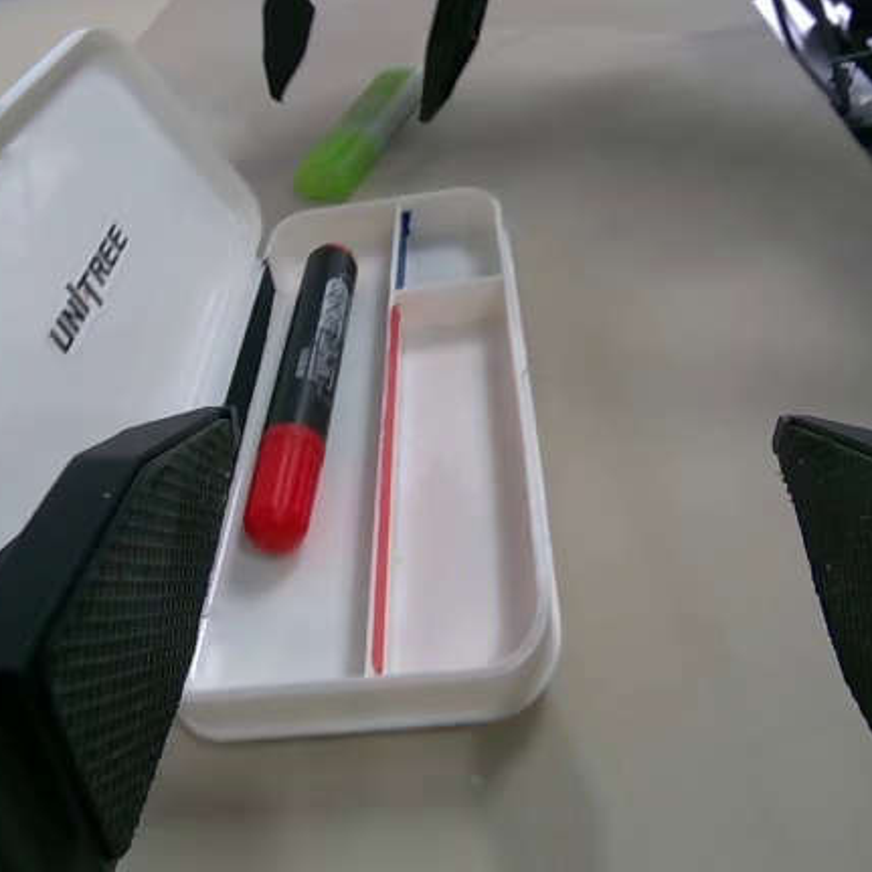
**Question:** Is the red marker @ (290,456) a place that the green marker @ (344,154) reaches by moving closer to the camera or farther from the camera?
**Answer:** closer

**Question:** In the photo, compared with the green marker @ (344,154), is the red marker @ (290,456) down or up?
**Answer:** down

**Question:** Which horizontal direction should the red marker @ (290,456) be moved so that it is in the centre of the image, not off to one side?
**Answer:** right

